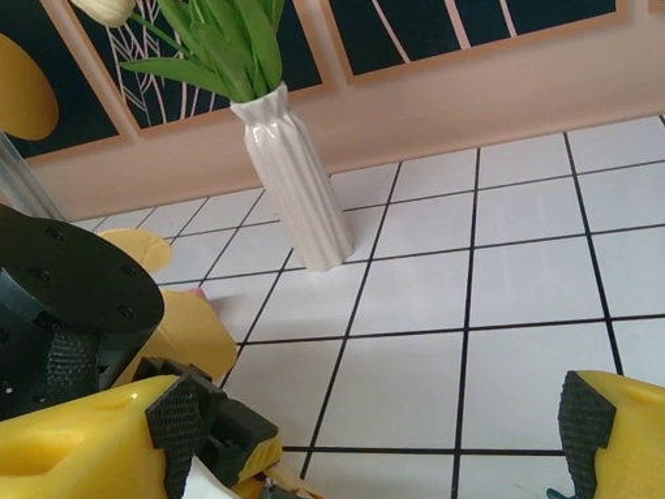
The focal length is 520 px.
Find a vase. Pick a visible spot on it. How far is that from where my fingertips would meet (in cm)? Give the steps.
Where the fingertips would meet: at (377, 401), depth ≈ 9.3 cm
Vase: at (278, 140), depth ≈ 44.2 cm
Ahead = object depth − fingertip depth = 44.2 − 9.3 = 34.9 cm
Right of the fingertips ≈ -7.7 cm
Down from the fingertips ≈ -9.6 cm
Straight-line distance = √(ahead² + right² + down²) = √(34.9² + (-7.7)² + (-9.6)²) = 37.0 cm
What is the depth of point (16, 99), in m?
0.796
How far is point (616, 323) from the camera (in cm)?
35.2
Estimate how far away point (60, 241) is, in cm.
17.0
